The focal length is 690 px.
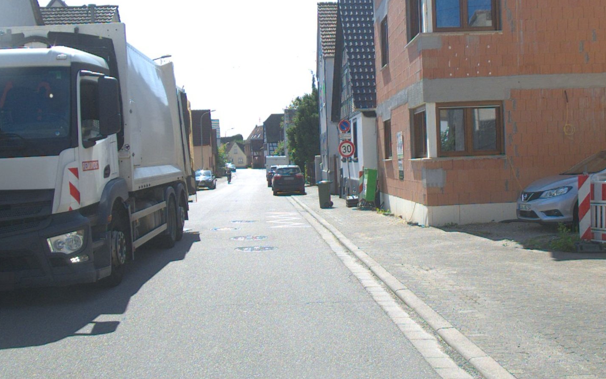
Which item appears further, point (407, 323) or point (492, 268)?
point (492, 268)

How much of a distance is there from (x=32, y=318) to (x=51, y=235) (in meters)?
1.16

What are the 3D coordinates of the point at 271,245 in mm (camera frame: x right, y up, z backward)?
(-630, -1062, -13884)

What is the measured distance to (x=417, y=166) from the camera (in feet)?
55.0

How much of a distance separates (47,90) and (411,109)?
981 centimetres

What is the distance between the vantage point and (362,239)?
561 inches

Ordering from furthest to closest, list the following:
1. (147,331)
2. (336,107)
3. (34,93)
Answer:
(336,107)
(34,93)
(147,331)

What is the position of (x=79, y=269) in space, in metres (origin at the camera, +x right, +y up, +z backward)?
(-2.70, -0.92, -8.48)

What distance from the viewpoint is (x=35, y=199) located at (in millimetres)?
8393

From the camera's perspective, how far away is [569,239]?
11305 mm

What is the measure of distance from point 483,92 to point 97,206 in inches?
390

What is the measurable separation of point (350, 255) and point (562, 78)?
712 centimetres

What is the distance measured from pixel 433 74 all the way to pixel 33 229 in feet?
32.6

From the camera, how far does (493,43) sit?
615 inches

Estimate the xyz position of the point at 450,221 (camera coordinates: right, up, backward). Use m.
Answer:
(3.40, -0.69, -15.78)

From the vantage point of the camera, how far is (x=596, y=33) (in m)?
15.7

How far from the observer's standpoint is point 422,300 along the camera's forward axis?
7.89m

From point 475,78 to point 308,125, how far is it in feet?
119

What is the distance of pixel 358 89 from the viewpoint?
24382 mm

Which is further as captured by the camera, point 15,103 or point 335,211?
point 335,211

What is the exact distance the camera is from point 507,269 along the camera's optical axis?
31.3 feet

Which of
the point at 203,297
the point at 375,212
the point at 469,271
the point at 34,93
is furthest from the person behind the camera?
the point at 375,212
